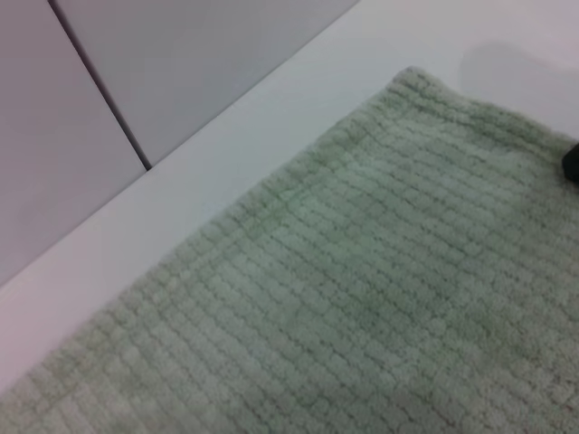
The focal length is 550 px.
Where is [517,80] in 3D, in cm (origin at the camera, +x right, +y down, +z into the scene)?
(14.1, -8.4, 33.4)

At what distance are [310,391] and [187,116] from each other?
200mm

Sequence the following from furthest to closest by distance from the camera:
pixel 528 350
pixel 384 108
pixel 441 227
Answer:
pixel 384 108, pixel 441 227, pixel 528 350

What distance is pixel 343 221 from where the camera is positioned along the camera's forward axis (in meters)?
0.293

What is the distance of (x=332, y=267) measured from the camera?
10.87 inches

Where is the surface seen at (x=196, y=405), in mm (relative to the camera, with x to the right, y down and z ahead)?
(-39, 83, 247)

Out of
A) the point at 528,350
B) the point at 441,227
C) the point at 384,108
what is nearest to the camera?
the point at 528,350

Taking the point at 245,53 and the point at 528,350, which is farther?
the point at 245,53

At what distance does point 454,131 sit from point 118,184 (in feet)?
0.672

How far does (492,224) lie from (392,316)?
0.230ft

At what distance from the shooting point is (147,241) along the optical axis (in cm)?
31.6

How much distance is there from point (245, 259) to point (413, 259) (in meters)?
0.086

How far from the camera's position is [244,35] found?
35.8cm

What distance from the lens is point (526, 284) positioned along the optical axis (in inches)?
9.87

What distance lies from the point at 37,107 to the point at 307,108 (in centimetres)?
16.0

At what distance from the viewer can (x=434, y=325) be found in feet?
0.811

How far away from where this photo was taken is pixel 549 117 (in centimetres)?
31.2

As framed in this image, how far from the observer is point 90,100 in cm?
30.5

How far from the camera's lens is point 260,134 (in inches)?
13.90

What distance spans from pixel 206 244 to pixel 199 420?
0.094 meters

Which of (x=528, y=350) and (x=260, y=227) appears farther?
(x=260, y=227)

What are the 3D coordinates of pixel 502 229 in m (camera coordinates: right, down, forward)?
(0.107, 0.005, 0.271)

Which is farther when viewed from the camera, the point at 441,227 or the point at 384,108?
the point at 384,108
